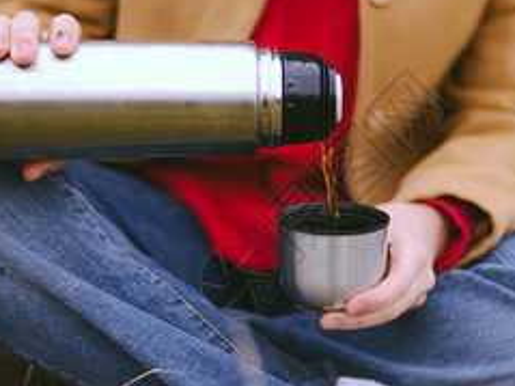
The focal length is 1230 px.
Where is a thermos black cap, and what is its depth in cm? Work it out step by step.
Pixel: (309, 98)
Edge pixels: (309, 54), (309, 141)
Size in the image = 141 - 54 = 87 px
Actual size ~ 5.6 cm
Depth = focal length * actual size / size in the image = 1230 * 5.6 / 87 = 79.2 cm
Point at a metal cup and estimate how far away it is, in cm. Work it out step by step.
Pixel: (330, 253)
Edge pixels: (279, 279), (388, 221)
Size in the image = sqrt((388 - 279)**2 + (279 - 221)**2) = 123 px
Actual size ~ 8.2 cm
Depth = focal length * actual size / size in the image = 1230 * 8.2 / 123 = 82.0 cm
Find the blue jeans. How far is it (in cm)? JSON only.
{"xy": [197, 331], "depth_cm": 90.1}
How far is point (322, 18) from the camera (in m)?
1.017
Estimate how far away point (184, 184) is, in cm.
103.6
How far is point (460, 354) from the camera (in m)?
0.940
